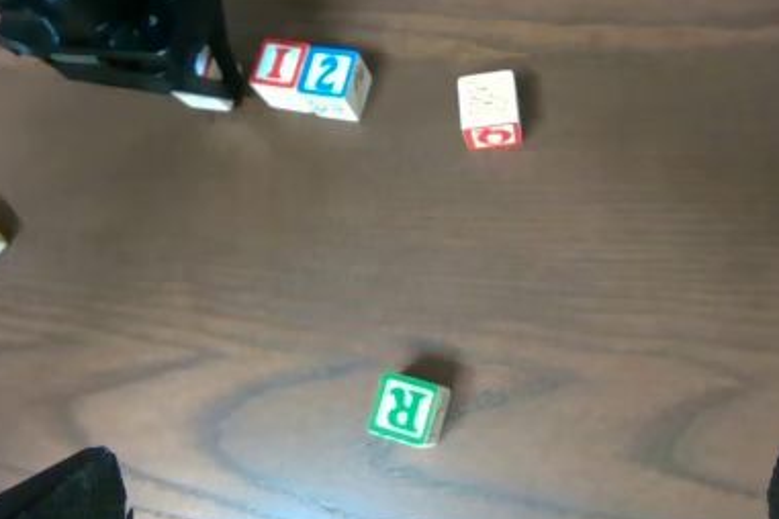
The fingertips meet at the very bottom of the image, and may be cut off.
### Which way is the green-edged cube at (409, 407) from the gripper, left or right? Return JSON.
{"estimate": "left"}

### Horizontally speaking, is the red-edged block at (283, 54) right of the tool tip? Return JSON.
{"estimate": false}

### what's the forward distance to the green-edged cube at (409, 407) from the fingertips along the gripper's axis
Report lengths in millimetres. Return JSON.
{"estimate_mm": 183}

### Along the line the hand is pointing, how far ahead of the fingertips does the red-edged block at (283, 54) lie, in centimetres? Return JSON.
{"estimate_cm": 31.7}

